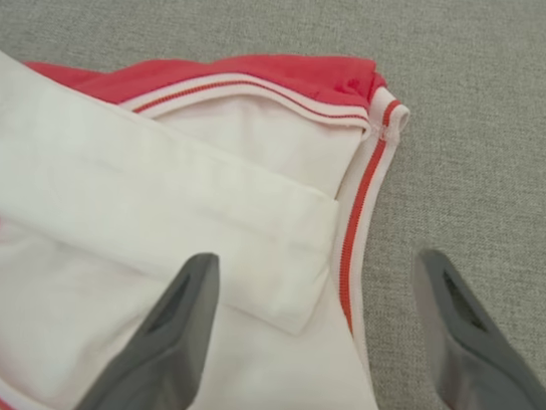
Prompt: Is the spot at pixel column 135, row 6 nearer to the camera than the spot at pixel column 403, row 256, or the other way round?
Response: the spot at pixel column 403, row 256

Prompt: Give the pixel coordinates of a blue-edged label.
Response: not in the image

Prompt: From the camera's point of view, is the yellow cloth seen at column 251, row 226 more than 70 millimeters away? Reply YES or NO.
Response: no yellow cloth in this image

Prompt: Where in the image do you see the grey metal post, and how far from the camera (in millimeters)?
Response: not in view

